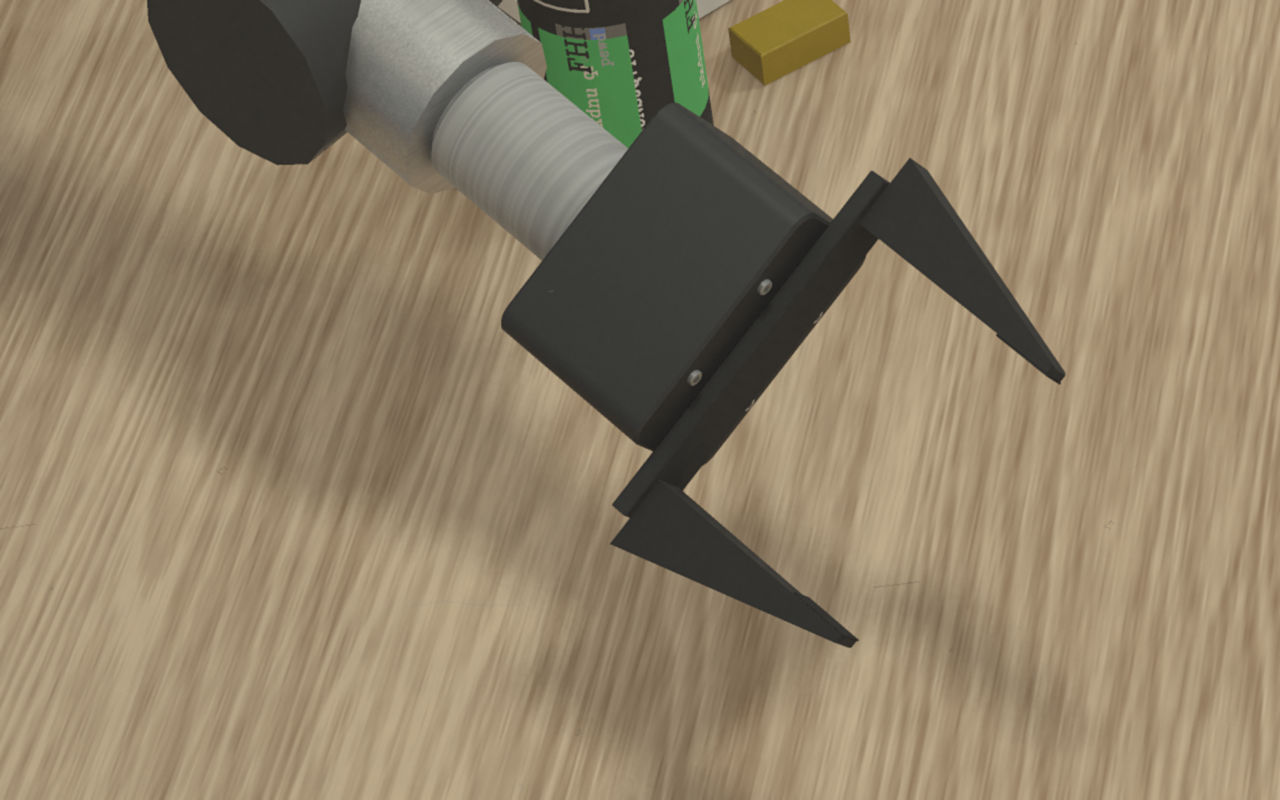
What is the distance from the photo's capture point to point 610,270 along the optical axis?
129.2 centimetres

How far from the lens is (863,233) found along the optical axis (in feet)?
4.25

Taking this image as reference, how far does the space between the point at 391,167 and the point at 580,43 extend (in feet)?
0.81

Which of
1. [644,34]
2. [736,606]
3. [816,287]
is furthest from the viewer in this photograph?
[644,34]

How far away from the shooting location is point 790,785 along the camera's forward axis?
4.662 feet

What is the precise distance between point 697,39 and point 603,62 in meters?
0.04

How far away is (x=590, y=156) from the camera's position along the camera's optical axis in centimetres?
131.5

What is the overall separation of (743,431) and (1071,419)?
11.7cm

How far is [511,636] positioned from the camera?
1.49 meters

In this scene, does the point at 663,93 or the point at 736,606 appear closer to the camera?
the point at 736,606

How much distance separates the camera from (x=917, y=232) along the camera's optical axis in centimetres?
128.0

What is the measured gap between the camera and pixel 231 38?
1.35 m

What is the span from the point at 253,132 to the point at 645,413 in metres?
0.18

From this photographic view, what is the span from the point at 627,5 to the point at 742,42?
11.5 cm

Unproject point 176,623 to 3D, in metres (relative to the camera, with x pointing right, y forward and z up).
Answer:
(-0.162, 1.509, -0.078)

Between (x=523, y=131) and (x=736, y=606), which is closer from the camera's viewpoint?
(x=523, y=131)

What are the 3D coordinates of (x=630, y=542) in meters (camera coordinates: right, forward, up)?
(-0.003, 1.297, -0.043)

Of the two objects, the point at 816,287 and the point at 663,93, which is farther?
the point at 663,93

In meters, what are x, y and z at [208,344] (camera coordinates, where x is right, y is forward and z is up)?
(-0.161, 1.612, 0.021)

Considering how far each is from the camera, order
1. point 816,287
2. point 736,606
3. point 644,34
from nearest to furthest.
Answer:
point 816,287, point 736,606, point 644,34

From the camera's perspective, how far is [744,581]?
1282 millimetres

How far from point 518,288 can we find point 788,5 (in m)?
0.17

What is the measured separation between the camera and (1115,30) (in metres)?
1.68
